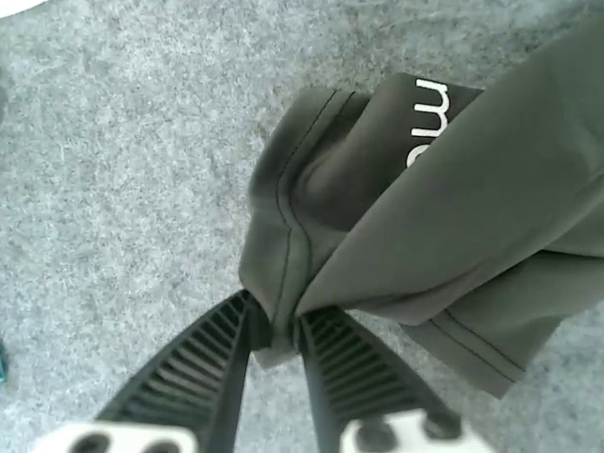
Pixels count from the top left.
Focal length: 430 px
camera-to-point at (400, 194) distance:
13 cm.
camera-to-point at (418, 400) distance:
8 cm.
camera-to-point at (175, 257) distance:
20 cm.
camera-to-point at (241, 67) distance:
19 cm.
